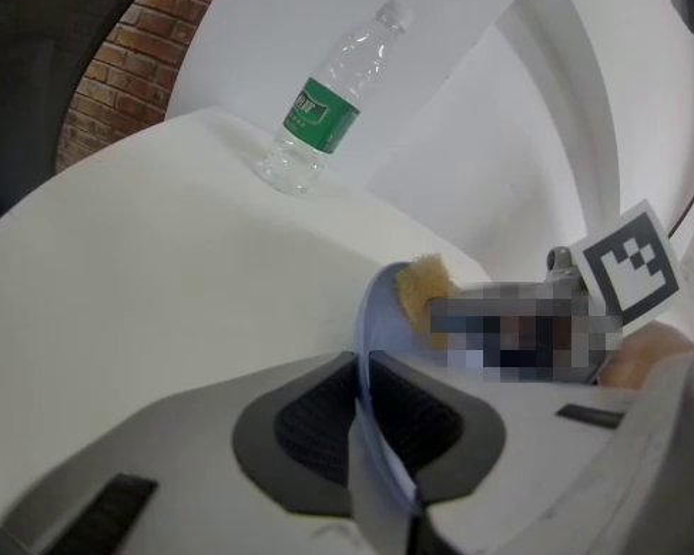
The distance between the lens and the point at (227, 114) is 26.5 centimetres.
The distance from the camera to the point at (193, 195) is 14.4 centimetres.
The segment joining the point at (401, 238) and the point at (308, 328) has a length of 26.5 centimetres.
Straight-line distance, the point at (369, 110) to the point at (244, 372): 40.3 centimetres.
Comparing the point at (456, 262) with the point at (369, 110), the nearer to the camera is the point at (369, 110).
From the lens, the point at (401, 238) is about 35.9 centimetres away.
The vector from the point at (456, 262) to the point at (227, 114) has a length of 56.5 centimetres.
